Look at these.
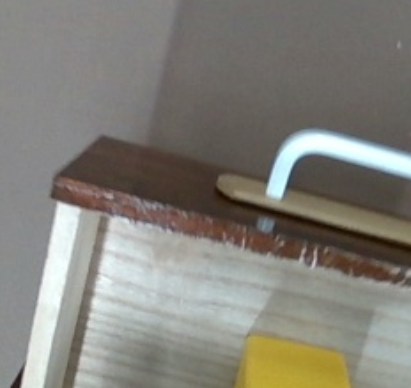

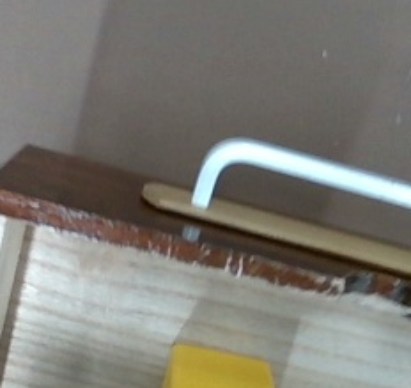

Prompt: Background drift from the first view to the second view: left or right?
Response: left

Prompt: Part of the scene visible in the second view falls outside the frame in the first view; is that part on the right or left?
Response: right

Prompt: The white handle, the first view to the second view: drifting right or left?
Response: left

